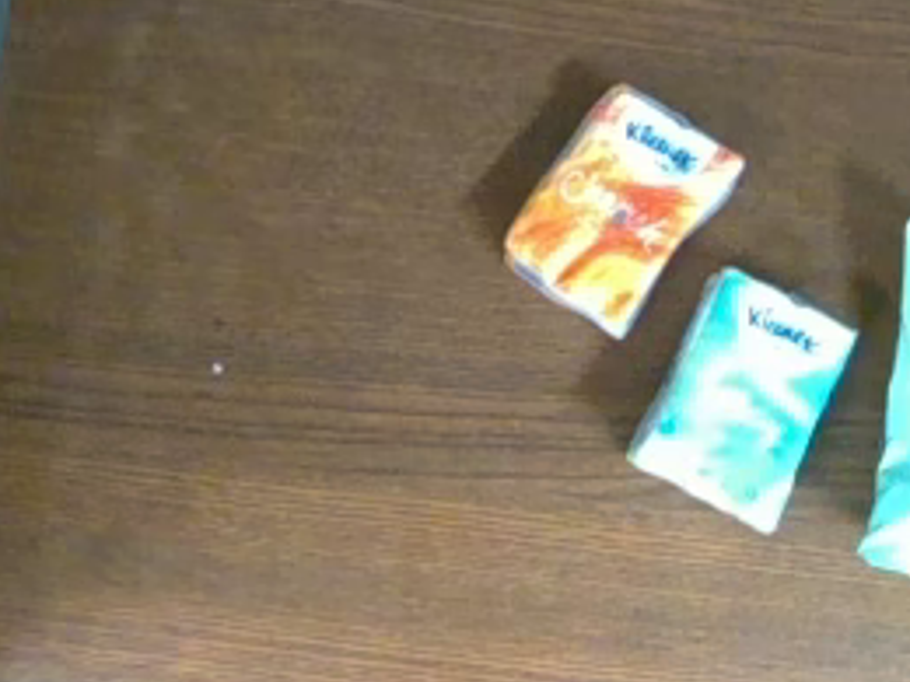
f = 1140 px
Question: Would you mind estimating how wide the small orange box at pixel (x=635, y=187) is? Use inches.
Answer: 2.0 in

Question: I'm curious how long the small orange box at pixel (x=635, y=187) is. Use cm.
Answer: 7.7 cm

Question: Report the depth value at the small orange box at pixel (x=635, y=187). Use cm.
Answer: 39.5 cm

